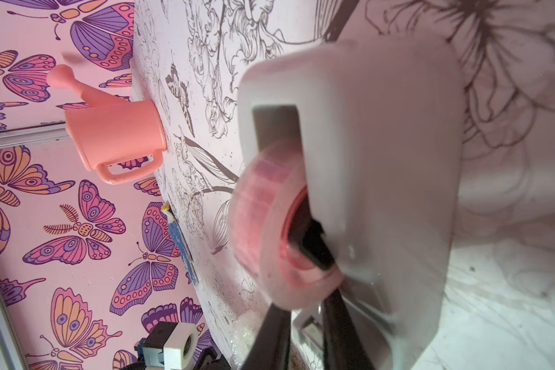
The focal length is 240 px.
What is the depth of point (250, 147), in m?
0.08
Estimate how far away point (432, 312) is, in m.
0.09
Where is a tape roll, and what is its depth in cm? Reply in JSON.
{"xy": [270, 206], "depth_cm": 6.0}
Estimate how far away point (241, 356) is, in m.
0.06
